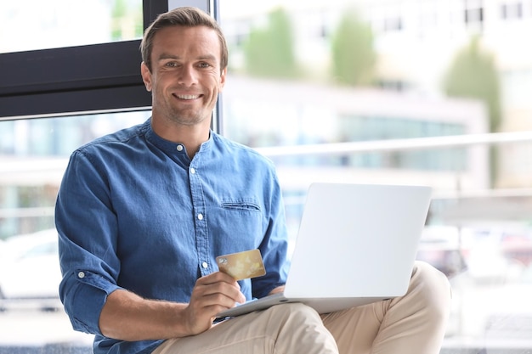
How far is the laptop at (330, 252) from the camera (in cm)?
232.9
